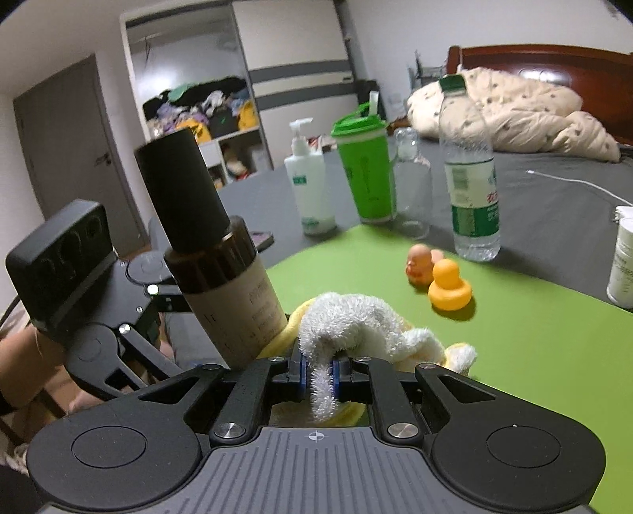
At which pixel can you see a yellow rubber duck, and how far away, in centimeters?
(449, 287), 26.4 centimeters

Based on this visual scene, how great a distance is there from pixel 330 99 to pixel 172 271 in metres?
2.756

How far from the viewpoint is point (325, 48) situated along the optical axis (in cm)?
215.2

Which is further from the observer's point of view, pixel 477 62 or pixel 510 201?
pixel 477 62

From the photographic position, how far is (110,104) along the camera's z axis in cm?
180.4

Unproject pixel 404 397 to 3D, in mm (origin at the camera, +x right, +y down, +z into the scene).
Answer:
(24, 33, 71)

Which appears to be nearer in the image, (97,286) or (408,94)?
(97,286)

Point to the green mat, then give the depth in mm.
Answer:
[514, 356], 196 mm

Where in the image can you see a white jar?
(623, 265)

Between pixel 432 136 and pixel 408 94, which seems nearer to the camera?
pixel 432 136

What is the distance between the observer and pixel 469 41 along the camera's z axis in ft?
4.674

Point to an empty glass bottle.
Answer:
[412,182]

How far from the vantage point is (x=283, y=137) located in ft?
7.523

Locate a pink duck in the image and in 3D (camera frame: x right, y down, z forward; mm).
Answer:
[419, 263], at (110, -11, 300)

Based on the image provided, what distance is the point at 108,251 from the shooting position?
0.642 ft

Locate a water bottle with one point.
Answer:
(471,174)

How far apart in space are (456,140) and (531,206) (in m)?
0.269

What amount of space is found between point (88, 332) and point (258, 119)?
2.402 metres

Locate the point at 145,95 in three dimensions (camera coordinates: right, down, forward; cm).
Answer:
(-149.6, -156.9, 192.6)

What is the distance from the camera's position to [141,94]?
1.902 meters

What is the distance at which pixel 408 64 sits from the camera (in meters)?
1.999

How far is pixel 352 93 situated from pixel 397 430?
2998 millimetres

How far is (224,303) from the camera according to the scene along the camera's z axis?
13.2 centimetres
